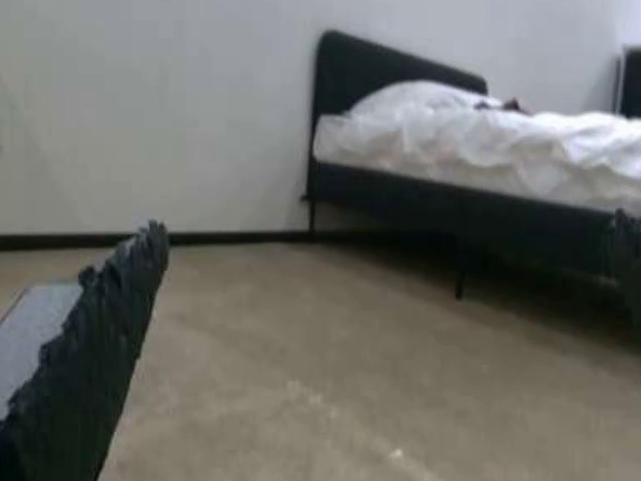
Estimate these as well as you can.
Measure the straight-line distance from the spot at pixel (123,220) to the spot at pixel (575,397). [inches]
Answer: 68.8
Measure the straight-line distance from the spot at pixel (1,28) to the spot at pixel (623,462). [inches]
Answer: 83.6
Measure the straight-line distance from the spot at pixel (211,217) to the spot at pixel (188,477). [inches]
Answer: 66.8
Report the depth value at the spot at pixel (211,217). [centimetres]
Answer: 249.2
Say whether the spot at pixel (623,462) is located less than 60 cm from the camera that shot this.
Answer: No.
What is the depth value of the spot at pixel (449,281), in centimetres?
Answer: 232.9
